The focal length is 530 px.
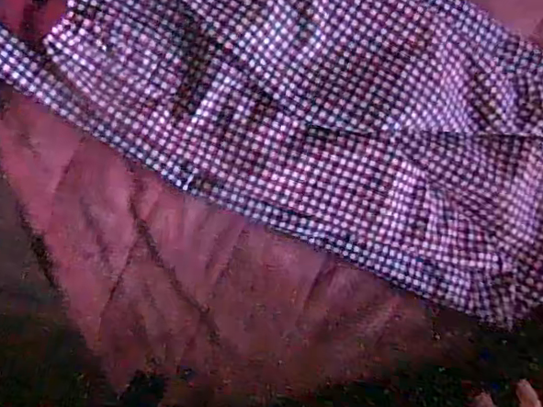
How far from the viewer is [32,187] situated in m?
0.504

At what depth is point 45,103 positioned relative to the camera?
0.480m

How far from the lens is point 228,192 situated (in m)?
0.542

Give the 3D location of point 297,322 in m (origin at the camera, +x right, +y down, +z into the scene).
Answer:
(0.024, 0.128, 0.606)

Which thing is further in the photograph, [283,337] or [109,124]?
[283,337]

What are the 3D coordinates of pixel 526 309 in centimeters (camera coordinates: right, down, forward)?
(27.4, 11.2, 64.6)

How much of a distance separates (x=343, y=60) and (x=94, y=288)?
1.146 ft

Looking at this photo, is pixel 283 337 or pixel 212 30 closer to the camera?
pixel 212 30

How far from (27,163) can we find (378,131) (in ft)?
1.157

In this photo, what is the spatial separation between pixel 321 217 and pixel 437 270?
0.147 m

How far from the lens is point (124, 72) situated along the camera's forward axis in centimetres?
49.4

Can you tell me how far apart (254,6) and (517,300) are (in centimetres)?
43.1

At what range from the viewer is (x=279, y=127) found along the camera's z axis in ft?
1.747

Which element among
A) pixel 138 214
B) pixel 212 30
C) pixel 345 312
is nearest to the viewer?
pixel 212 30

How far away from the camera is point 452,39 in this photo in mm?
572

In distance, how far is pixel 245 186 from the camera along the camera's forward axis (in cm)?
53.5

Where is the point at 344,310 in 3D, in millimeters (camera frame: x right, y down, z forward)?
(75, 115, 612)

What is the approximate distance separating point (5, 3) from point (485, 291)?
58.3 cm

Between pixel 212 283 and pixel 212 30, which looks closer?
pixel 212 30

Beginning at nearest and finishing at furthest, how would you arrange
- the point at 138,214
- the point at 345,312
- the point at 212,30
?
1. the point at 212,30
2. the point at 138,214
3. the point at 345,312

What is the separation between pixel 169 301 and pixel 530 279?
397mm

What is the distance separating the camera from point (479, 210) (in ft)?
2.023

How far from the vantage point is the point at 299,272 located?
595mm
